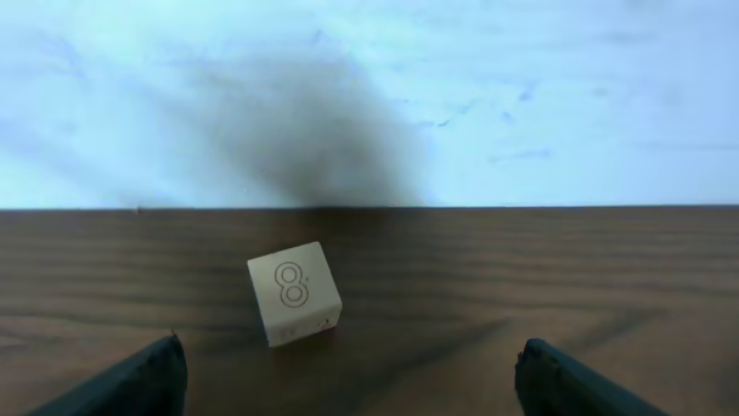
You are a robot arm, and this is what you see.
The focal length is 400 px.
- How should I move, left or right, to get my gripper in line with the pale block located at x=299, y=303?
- Left.
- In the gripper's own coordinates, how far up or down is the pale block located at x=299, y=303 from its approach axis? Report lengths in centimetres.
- The gripper should go 2.3 centimetres down.
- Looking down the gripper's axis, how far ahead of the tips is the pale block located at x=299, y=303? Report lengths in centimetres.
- 5.1 centimetres ahead.
